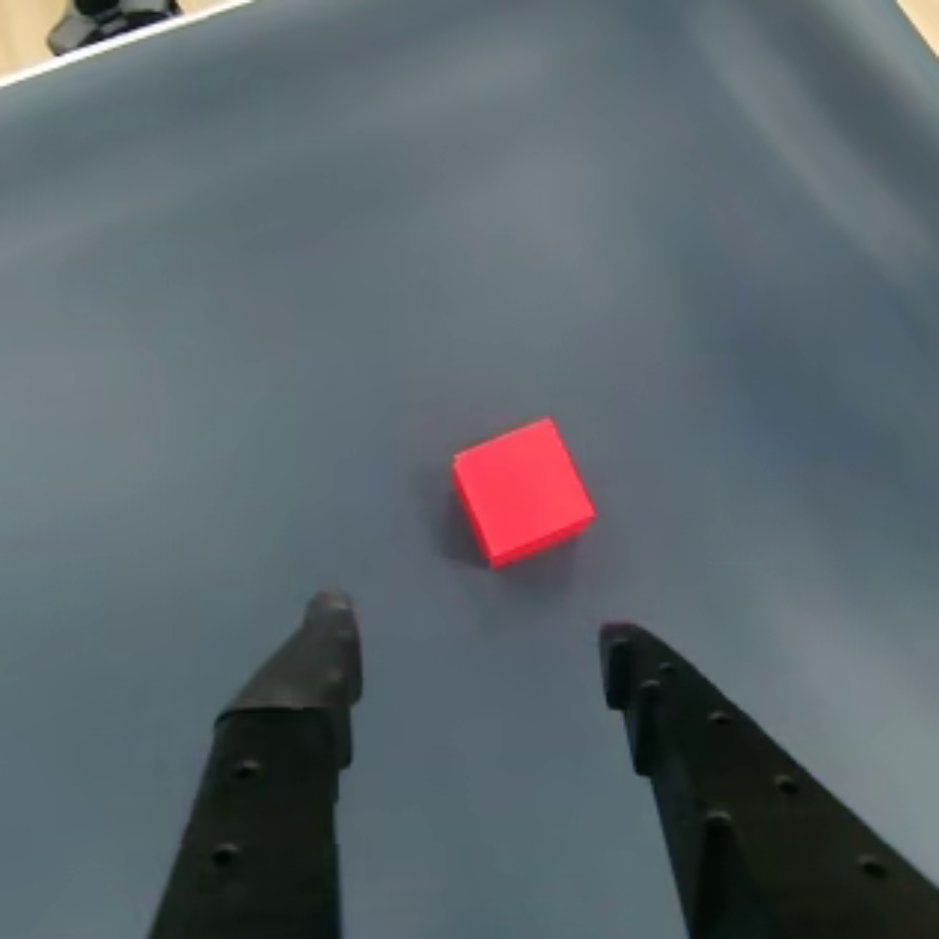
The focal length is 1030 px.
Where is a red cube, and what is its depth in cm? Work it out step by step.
Location: (518, 491)
Opposite edges: (469, 516), (575, 469)
Span in the image = √((575 − 469)² + (516 − 469)²) = 116 px
Real span ≈ 2.3 cm
Distance from the camera = focal length × real span / span in the image = 1030 × 2.3 / 116 = 20.4 cm
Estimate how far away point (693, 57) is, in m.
0.266
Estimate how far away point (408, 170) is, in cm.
25.4
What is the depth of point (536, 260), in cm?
24.3
